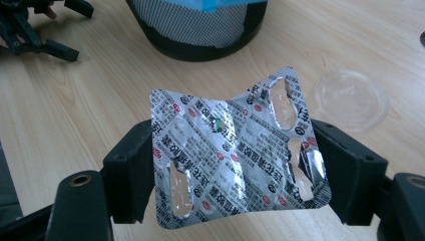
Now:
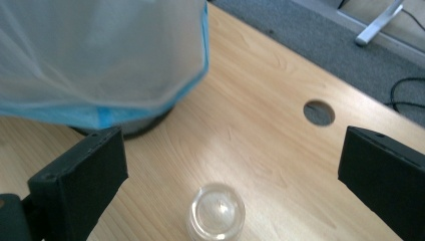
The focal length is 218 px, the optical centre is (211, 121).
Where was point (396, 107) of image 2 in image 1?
out of view
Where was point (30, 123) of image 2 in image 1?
[112, 42]
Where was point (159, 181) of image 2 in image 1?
hidden
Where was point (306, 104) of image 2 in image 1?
[423, 34]
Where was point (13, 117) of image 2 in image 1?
[97, 37]
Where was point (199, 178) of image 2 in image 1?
hidden
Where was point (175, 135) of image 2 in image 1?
[261, 58]
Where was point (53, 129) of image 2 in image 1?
[134, 48]
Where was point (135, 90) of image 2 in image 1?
out of view
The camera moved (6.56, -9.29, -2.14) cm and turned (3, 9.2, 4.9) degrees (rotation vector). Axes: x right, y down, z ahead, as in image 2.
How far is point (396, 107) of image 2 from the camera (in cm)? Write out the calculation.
Same point in image 1: out of view, so can't triangulate
Depth by eye ≈ 105.6 cm
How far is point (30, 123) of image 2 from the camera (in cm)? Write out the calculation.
Same point in image 1: (112, 42)
Lens distortion: small
With the camera's turn undone = (112, 42) rotated by (-3, -9.2, -4.9) degrees = (62, 59)
Shift in y = 59 - 123 = -64 px
Pixels from centre = 59 - 121 = -62 px
Depth = (focal length × move down - pixels from centre × move ahead) / shift = (218 × (-9.29) - (-62) × (-2.14)) / (-64) = (-2025.22 - 132.68) / (-64) = -2157.9 / (-64) = 33.7 cm
